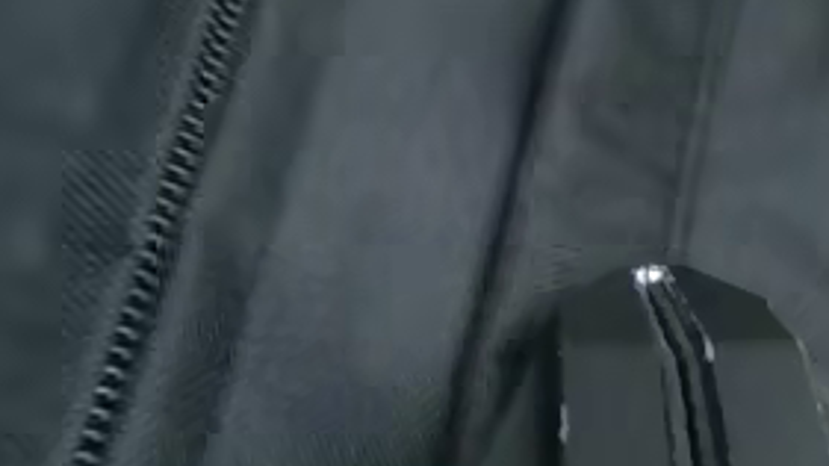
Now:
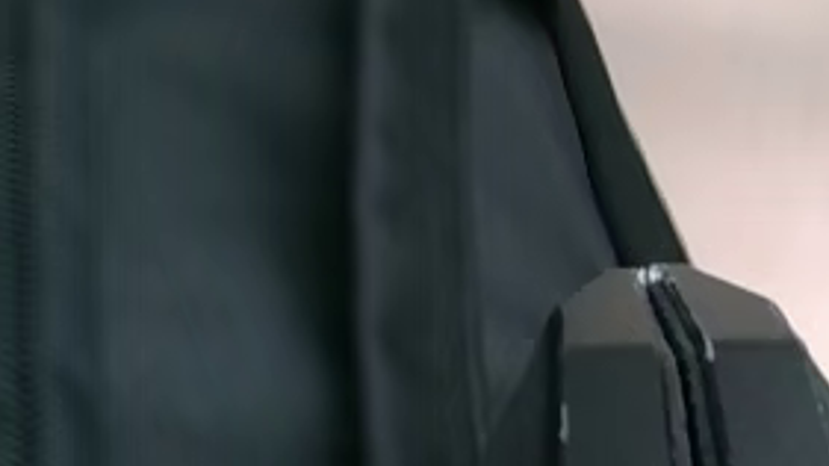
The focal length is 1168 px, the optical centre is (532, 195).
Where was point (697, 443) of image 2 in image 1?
on the gripper
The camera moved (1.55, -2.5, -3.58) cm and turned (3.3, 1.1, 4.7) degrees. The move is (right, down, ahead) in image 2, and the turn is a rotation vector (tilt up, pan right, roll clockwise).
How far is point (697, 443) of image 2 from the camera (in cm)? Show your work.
Same point in image 1: it moves with the camera, so can't triangulate
Estimated depth ~ 6.9 cm
